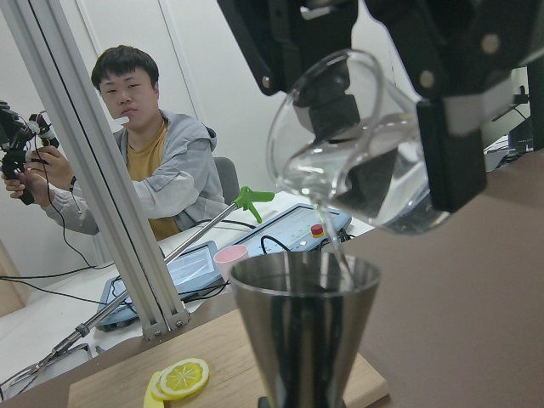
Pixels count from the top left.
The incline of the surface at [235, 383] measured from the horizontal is 0 deg.
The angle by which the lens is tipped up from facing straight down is 70 deg.
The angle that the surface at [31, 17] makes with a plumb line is 6 deg.
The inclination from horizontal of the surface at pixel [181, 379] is 7 deg.
